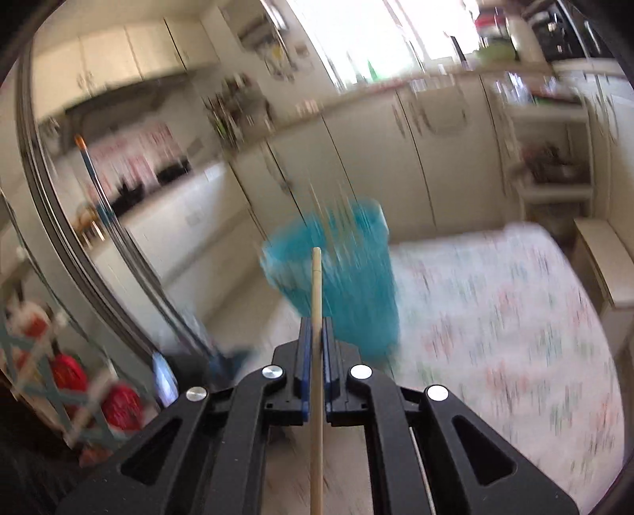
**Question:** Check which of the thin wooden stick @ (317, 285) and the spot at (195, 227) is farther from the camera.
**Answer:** That's the spot at (195, 227).

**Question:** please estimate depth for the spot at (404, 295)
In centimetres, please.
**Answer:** Depth: 34.1 centimetres.

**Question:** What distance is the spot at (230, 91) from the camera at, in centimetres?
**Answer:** 145.7 centimetres, roughly.

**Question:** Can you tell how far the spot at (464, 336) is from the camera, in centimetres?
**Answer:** The depth is 24.0 centimetres.

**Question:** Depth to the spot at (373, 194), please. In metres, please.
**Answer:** About 1.124 metres.

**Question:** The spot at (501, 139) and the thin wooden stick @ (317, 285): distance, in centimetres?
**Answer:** About 101.7 centimetres.

